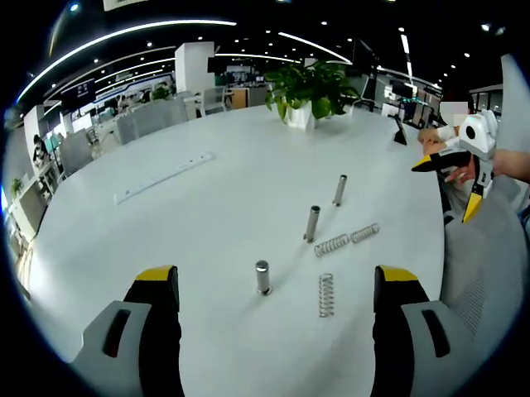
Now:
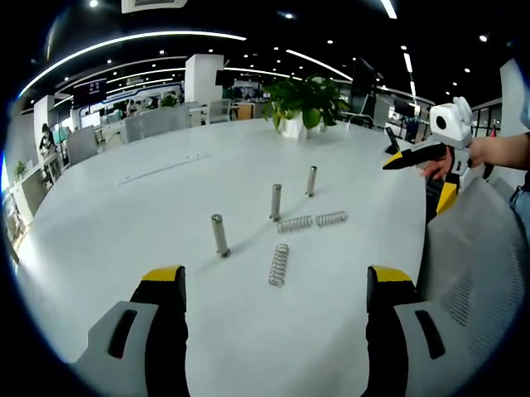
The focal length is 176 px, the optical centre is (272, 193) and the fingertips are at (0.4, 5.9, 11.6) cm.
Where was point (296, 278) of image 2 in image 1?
[344, 308]
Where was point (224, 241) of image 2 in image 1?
[268, 282]
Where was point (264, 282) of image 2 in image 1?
[314, 318]
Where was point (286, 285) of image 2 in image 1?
[335, 317]
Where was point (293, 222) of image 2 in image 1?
[330, 243]
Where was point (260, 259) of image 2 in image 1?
[304, 292]
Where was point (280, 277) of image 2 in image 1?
[328, 310]
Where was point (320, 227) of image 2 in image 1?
[355, 244]
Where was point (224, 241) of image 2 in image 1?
[268, 281]
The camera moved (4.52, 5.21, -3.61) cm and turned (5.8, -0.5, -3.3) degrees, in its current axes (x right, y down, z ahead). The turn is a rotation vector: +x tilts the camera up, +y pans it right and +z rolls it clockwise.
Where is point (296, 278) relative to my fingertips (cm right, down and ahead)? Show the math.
In image 1: (344, 308)
Lens distortion: too large to triangulate
Depth by eye ≈ 17.7 cm
Right of the camera ≈ 2.7 cm
Down from the camera ≈ 9.4 cm
From the fingertips = (right, down, depth) - fingertips = (2.7, 9.4, 17.7) - (0.4, 5.9, 11.6) = (2.3, 3.5, 6.1) cm
Is that point where the fingertips would close? no
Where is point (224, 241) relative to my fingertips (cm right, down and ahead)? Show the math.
In image 1: (268, 282)
Lens distortion: too large to triangulate
Depth by eye ≈ 18.8 cm
Right of the camera ≈ -5.4 cm
Down from the camera ≈ 5.5 cm
From the fingertips = (right, down, depth) - fingertips = (-5.4, 5.5, 18.8) - (0.4, 5.9, 11.6) = (-5.8, -0.4, 7.2) cm
Is that point where the fingertips would close? no
